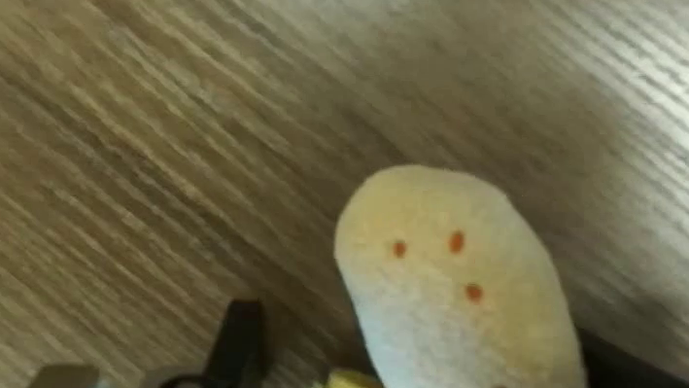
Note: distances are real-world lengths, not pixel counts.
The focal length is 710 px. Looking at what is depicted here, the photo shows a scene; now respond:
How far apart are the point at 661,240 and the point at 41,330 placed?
5.43 inches

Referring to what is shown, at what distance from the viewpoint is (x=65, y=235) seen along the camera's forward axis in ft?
0.52

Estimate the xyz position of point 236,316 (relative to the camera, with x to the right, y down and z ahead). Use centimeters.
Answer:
(-2.3, 2.6, 14.8)

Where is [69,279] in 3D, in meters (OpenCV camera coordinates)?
(-0.063, 0.020, 0.159)

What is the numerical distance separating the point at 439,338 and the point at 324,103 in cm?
5.7

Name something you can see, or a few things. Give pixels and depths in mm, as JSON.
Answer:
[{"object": "plush", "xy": [458, 308], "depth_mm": 128}]

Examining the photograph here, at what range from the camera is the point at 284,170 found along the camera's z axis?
156 mm

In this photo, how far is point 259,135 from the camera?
0.511 ft

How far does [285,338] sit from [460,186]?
0.174ft

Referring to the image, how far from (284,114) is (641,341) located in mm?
90

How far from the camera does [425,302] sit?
129 millimetres

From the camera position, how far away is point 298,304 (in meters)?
0.16

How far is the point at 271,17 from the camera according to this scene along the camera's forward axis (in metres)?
0.15

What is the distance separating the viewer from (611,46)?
151 mm

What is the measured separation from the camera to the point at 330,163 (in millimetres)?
155
